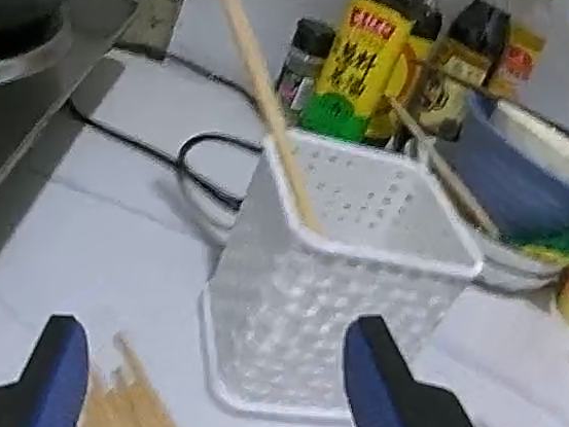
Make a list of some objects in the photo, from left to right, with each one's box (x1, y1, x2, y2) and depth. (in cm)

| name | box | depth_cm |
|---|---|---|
| white plastic basket | [202, 132, 482, 421] | 27.2 |
| small black-lidded jar | [276, 17, 335, 126] | 57.4 |

